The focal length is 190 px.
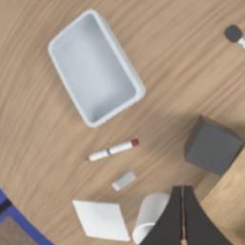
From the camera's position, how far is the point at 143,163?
0.288m

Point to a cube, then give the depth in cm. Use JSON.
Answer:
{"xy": [211, 146], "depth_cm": 19.8}

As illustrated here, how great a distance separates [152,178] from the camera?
0.949 ft

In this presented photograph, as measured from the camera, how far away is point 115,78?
0.879 feet

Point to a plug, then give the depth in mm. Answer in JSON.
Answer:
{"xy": [124, 180], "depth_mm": 296}

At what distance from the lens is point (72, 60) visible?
0.929 ft

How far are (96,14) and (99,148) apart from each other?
20.4 centimetres

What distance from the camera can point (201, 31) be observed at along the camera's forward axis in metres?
0.219

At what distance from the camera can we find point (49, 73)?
1.000 ft

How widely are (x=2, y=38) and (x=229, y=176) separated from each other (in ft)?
1.715

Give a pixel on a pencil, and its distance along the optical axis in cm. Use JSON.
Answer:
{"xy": [113, 149], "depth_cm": 28.7}

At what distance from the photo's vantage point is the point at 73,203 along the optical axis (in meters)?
0.357

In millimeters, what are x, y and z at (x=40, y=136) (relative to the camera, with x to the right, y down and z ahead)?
(-162, 27, 341)

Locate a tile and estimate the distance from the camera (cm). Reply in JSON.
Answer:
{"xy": [102, 219], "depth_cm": 33.8}

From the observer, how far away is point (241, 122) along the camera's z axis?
8.98 inches

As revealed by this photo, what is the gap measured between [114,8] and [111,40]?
6.6cm

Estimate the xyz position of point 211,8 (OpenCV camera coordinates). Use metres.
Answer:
(0.115, -0.164, 0.207)

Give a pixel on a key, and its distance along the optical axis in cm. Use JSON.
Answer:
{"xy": [236, 37], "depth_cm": 20.2}
